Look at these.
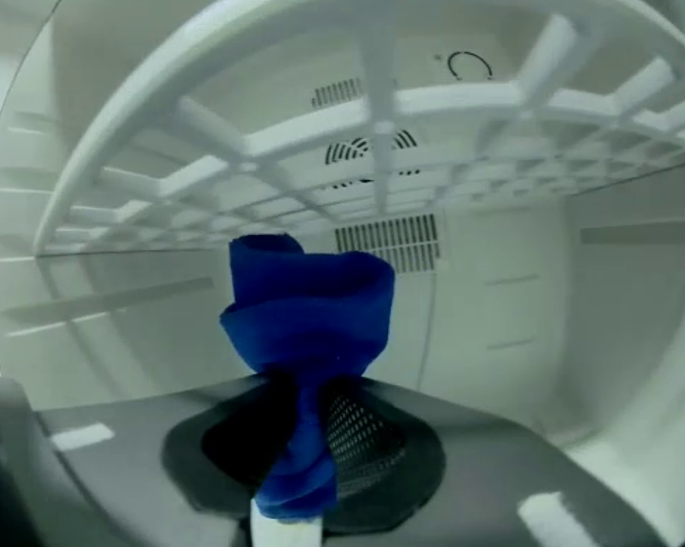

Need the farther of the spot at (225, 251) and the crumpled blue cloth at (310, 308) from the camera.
the spot at (225, 251)
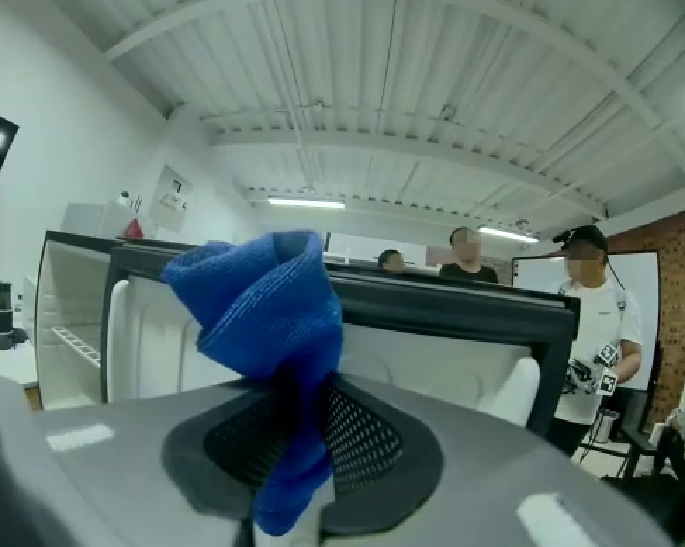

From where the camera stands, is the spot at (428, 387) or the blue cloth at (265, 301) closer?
the blue cloth at (265, 301)
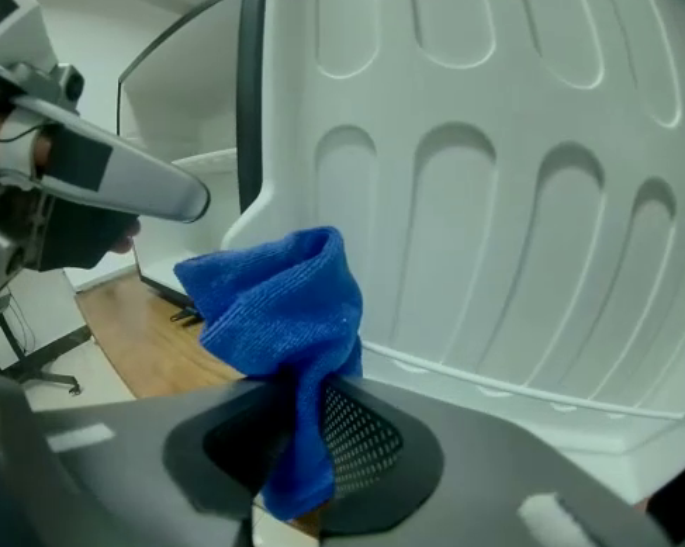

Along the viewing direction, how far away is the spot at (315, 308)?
8.5 cm
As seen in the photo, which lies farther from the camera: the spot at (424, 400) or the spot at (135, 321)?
the spot at (135, 321)
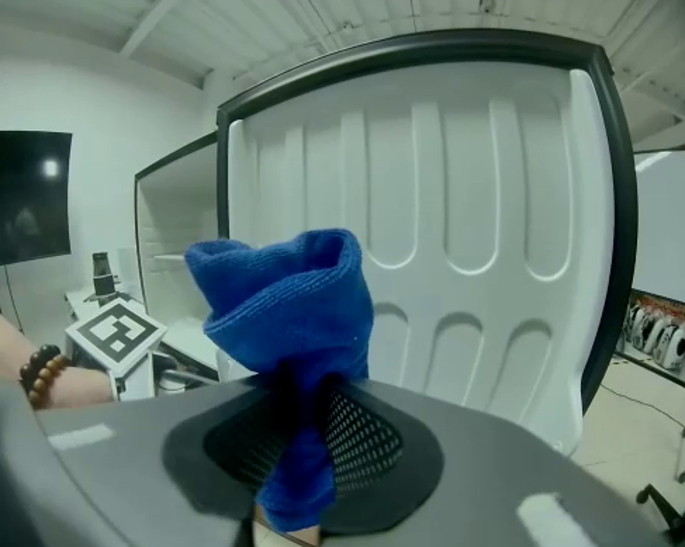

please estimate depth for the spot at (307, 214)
19.1 cm
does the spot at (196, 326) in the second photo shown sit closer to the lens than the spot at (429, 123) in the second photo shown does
yes
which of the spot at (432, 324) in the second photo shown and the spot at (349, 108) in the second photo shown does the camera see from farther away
the spot at (349, 108) in the second photo shown
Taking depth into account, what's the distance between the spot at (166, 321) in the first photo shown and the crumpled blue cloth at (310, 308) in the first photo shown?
14.2 cm
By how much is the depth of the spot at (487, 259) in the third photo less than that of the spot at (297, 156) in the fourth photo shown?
7.9 cm
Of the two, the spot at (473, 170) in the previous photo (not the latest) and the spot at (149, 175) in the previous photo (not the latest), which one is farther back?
the spot at (473, 170) in the previous photo (not the latest)
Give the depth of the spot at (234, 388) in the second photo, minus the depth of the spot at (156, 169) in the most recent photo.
-25.2 cm
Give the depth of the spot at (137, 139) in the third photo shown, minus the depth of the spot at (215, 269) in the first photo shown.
5.3 cm
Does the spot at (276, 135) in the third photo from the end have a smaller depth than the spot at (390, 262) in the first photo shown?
no
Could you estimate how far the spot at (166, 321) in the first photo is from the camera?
14.0 cm
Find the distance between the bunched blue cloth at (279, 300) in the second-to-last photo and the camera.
7.5 cm
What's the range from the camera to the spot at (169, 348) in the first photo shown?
13.8 cm
